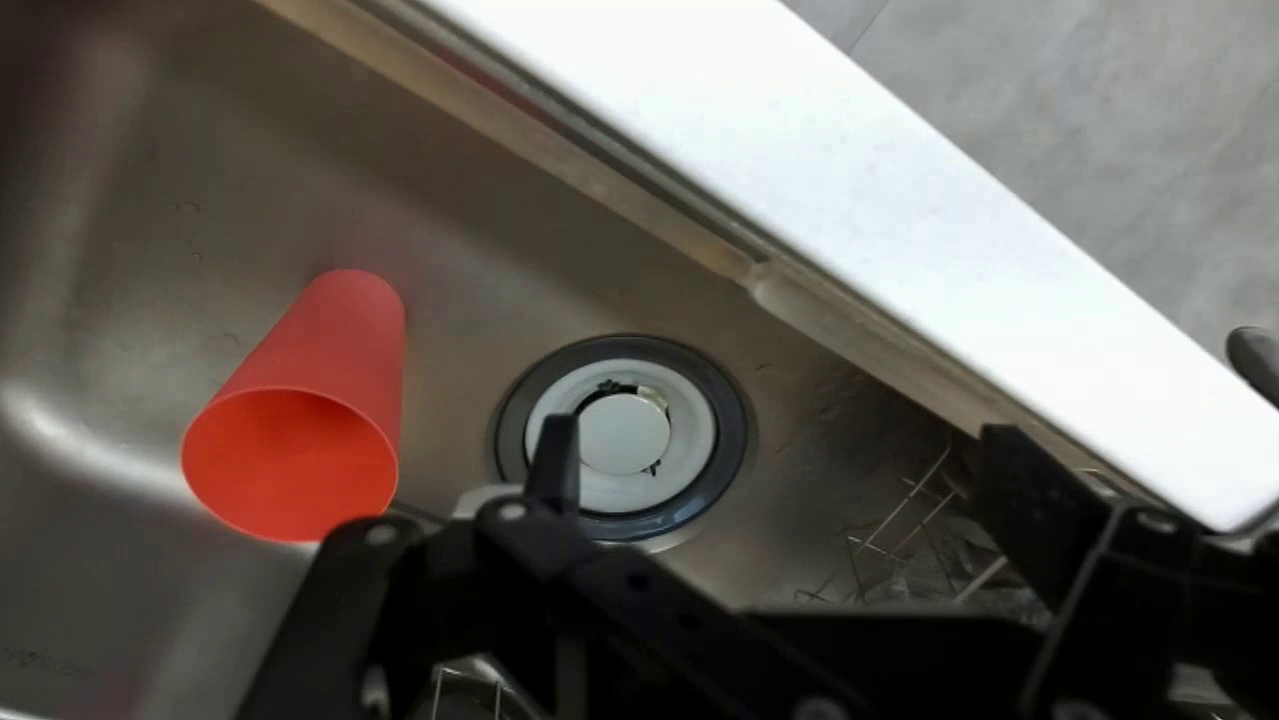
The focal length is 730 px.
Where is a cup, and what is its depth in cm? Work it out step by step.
Position in the image: (351, 340)
Endpoints: (249, 355), (397, 480)
Apparent span = √((397 − 249)² + (480 − 355)²) = 194 px
True span ≈ 8.8 cm
Distance from the camera = focal length × true span ÷ apparent span = 730 × 8.8 ÷ 194 = 33.1 cm
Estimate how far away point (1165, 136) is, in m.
1.192
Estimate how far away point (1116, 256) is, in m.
1.286
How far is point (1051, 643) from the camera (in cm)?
7.9
